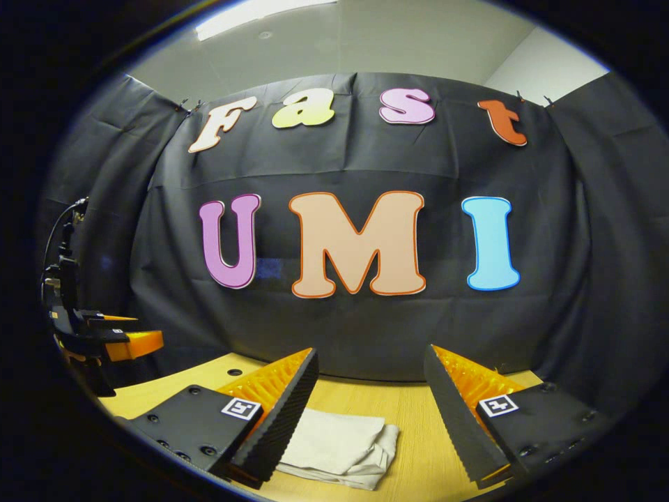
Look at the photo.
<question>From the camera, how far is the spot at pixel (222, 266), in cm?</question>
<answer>The spot at pixel (222, 266) sits about 65.3cm away.</answer>
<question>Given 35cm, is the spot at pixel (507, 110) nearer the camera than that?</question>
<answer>No.</answer>
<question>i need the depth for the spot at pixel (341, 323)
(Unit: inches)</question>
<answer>Roughly 22.8in from the viewpoint.</answer>
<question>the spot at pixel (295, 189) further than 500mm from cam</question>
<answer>Yes.</answer>
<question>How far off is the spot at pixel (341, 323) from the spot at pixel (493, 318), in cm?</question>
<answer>43.0cm</answer>
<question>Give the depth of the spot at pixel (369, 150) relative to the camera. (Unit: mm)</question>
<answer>It's roughly 616mm from the lens.</answer>
